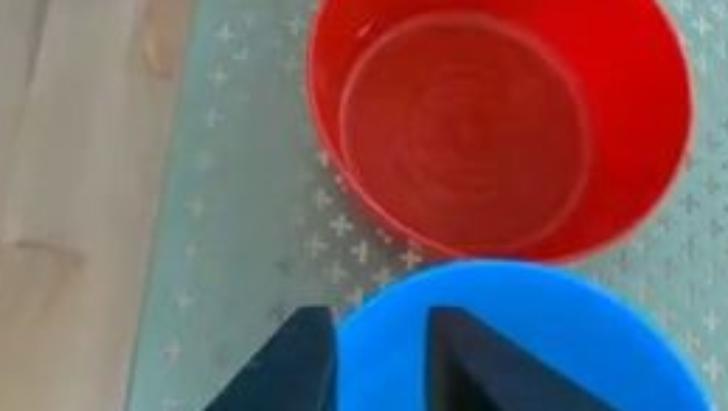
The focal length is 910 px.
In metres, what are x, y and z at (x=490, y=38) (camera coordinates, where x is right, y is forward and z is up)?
(0.044, 0.324, 0.059)

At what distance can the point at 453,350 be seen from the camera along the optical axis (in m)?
0.09

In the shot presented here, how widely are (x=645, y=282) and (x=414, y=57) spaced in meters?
0.11

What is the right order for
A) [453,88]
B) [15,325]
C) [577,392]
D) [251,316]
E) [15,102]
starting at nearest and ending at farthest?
[577,392] < [251,316] < [453,88] < [15,325] < [15,102]

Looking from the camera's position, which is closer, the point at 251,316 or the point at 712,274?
the point at 251,316

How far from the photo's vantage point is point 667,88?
0.29m

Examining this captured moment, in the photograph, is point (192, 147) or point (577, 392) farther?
point (192, 147)

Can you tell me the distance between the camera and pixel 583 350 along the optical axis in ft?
0.86

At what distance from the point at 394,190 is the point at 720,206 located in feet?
0.39

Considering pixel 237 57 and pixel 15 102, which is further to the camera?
pixel 15 102

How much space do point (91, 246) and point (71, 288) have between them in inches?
0.86

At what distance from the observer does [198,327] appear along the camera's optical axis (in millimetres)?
290

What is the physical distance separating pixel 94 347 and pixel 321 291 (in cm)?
16.1

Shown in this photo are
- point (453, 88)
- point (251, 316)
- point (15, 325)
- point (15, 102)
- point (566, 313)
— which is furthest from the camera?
point (15, 102)

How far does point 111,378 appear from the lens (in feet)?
1.34

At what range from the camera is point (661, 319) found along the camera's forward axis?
313 mm

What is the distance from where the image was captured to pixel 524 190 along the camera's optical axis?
0.31 m

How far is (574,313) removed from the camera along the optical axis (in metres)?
0.26

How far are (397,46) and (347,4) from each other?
0.107 ft

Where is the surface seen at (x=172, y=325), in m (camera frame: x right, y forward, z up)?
(-0.061, 0.289, -0.038)

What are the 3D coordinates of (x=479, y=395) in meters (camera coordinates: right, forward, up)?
(0.010, 0.084, -0.017)

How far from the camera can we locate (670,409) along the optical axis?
0.26 m

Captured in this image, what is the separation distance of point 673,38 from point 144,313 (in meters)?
0.19
